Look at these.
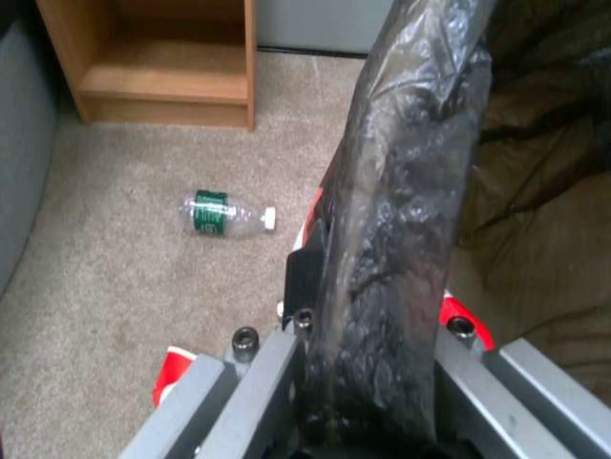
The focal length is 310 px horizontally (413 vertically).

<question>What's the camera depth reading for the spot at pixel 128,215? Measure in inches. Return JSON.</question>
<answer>{"answer_in": 23.2}</answer>
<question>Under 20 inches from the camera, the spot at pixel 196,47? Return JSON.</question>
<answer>{"answer": false}</answer>
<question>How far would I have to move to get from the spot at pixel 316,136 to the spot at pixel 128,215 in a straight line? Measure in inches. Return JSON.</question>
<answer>{"answer_in": 17.4}</answer>
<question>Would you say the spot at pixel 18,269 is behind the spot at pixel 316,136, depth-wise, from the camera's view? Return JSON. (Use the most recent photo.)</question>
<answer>{"answer": false}</answer>
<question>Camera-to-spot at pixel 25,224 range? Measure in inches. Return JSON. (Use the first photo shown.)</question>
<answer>{"answer_in": 21.0}</answer>
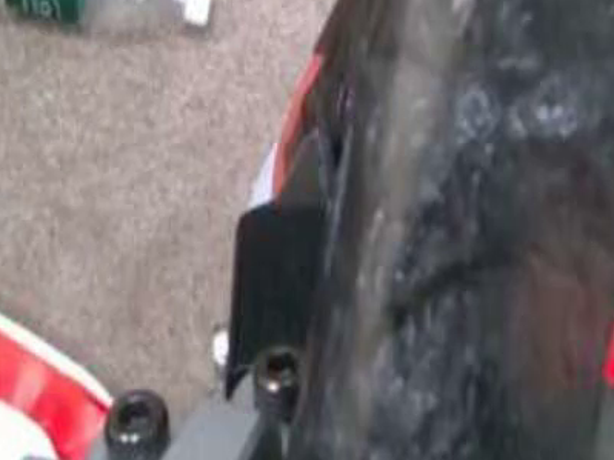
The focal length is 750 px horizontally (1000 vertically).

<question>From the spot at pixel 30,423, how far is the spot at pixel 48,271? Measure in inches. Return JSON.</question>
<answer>{"answer_in": 3.7}</answer>
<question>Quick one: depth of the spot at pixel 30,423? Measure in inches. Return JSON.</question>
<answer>{"answer_in": 15.9}</answer>
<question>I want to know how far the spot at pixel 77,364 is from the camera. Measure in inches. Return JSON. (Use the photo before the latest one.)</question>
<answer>{"answer_in": 18.0}</answer>
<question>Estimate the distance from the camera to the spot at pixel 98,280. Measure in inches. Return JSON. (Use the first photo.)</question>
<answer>{"answer_in": 20.5}</answer>
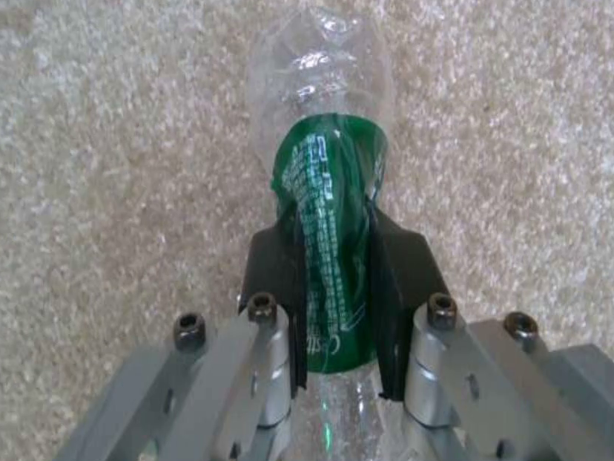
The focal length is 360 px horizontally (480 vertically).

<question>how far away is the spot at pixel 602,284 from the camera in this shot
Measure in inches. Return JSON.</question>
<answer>{"answer_in": 7.8}</answer>
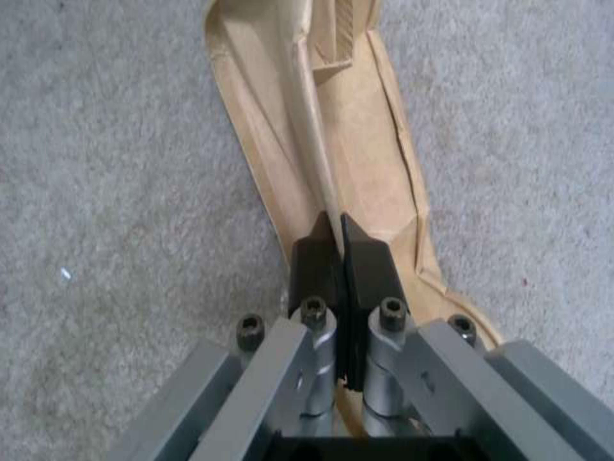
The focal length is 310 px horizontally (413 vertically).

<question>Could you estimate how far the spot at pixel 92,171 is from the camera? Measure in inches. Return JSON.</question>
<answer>{"answer_in": 4.8}</answer>
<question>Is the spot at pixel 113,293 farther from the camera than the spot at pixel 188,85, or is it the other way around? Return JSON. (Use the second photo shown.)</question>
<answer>{"answer": "spot at pixel 188,85"}</answer>
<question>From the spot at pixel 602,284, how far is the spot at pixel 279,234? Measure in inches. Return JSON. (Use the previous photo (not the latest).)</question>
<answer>{"answer_in": 7.6}</answer>
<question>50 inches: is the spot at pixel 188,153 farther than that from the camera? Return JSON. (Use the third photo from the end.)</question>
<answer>{"answer": false}</answer>
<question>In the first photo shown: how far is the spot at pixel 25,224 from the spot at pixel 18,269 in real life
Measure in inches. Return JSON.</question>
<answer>{"answer_in": 2.5}</answer>
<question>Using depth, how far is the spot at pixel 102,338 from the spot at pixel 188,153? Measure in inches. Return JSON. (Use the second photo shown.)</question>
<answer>{"answer_in": 4.7}</answer>
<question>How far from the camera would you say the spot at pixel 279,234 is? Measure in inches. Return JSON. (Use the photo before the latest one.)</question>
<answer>{"answer_in": 4.5}</answer>
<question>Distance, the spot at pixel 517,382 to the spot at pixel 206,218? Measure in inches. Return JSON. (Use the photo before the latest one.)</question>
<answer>{"answer_in": 4.7}</answer>
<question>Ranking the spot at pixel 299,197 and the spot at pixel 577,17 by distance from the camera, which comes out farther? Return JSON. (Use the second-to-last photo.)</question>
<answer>{"answer": "spot at pixel 577,17"}</answer>
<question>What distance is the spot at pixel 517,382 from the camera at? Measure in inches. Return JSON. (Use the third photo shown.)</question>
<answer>{"answer_in": 2.5}</answer>
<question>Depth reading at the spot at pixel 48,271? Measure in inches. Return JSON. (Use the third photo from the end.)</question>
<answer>{"answer_in": 18.7}</answer>
